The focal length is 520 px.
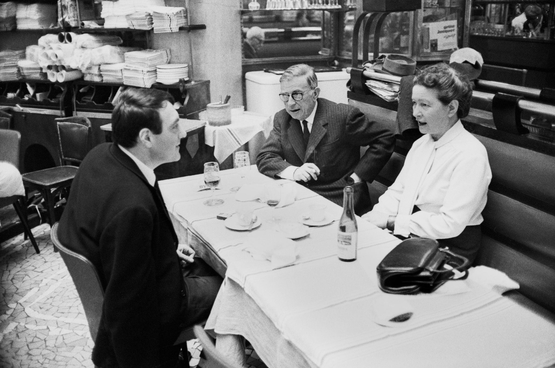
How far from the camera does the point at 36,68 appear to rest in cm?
603

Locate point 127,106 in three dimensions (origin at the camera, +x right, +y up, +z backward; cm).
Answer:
(-58, 30, -200)

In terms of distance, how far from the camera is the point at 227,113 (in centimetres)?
495

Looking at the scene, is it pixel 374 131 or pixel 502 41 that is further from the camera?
pixel 502 41

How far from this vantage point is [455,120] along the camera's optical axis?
2.47 metres

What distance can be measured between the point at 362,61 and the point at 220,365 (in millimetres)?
3363

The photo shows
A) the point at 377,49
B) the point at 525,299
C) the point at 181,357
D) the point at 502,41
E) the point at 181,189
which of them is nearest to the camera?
the point at 525,299

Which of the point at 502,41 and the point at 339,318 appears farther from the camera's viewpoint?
the point at 502,41

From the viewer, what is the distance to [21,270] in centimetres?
408

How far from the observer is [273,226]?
227 cm

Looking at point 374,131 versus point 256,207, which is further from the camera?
point 374,131

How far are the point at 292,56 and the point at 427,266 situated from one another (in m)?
4.89

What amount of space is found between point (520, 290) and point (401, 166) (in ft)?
3.59

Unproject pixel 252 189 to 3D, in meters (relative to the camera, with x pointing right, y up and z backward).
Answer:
(-0.13, -0.03, -2.65)

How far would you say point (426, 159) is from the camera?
2525 millimetres

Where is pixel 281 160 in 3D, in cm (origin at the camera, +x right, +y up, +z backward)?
(2, 14, -314)

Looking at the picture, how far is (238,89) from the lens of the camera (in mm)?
5887

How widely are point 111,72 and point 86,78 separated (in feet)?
1.34

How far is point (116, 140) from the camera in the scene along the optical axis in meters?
2.02

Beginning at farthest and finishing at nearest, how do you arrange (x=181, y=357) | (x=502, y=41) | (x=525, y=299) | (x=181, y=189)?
(x=502, y=41), (x=181, y=189), (x=181, y=357), (x=525, y=299)

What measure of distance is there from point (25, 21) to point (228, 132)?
3172 mm

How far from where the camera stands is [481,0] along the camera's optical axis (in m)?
6.01

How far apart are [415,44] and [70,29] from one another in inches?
154
